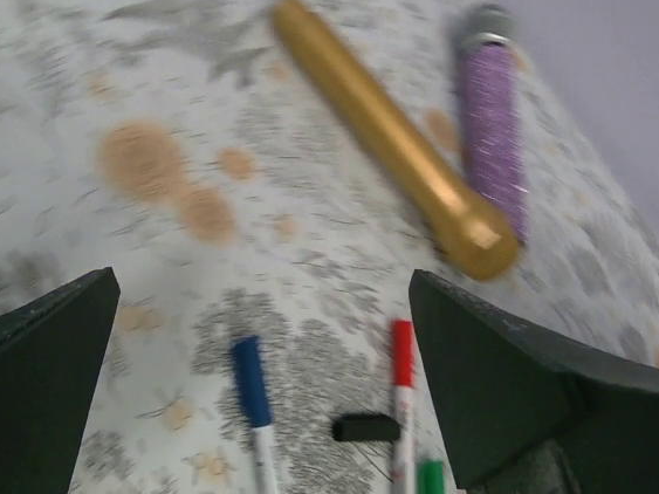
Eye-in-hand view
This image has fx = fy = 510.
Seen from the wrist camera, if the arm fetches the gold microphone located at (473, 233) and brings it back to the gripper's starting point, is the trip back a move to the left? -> yes
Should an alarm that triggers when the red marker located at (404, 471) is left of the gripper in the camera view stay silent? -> yes
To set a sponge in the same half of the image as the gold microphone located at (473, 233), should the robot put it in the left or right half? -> right
